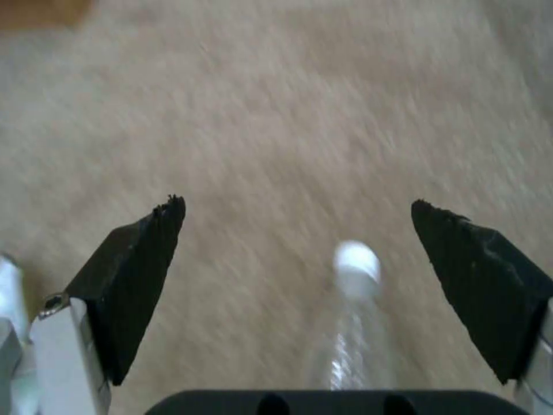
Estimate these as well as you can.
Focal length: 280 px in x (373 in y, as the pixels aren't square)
Distance from the surface at (307, 219) to the surface at (306, 297) (inches)?
Roughly 2.4 inches in a straight line.
Let me know whether the surface at (510, 196) is farther from the camera than 4.8 inches. Return a boolean.
true
Distance of the surface at (510, 196) relative to the surface at (261, 206) (inches)?
I'd say 9.4 inches.
Need the farther of the surface at (46, 94) and the surface at (261, 206) from the camera.
the surface at (46, 94)
